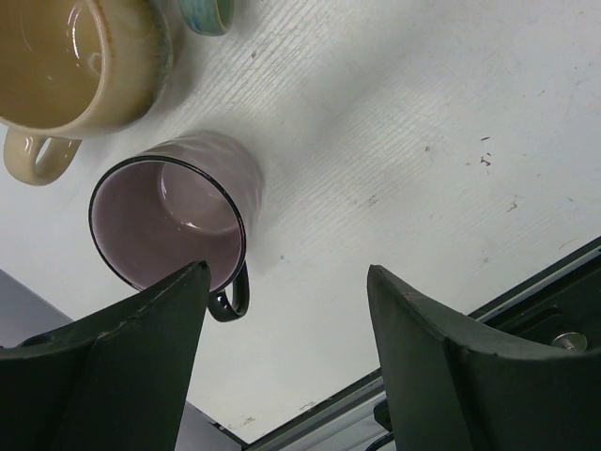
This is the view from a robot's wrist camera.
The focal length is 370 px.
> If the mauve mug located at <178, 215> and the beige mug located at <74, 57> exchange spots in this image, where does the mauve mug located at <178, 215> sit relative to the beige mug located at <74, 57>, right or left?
Left.
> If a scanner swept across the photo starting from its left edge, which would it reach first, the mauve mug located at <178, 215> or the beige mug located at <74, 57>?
The beige mug.
